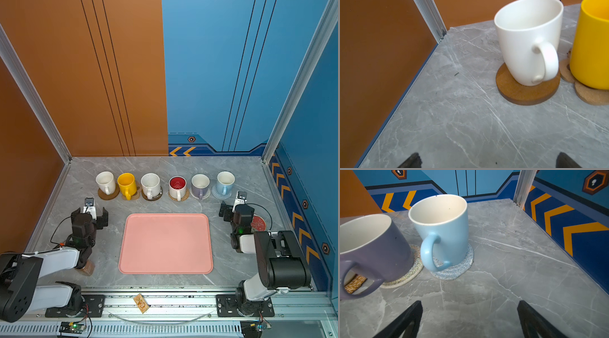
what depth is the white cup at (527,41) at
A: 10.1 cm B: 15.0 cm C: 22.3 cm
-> B
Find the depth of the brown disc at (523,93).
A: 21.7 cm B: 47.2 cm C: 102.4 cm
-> A
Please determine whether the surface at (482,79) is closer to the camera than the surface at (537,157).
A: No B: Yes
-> A
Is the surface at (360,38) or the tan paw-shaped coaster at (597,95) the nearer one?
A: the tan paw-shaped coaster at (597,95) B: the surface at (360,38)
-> A
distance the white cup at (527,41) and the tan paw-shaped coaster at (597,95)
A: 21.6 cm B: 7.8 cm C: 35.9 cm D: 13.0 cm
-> D
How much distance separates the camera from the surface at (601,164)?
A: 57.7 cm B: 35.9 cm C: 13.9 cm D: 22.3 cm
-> C
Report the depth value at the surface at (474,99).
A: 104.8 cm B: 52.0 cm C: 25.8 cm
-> C
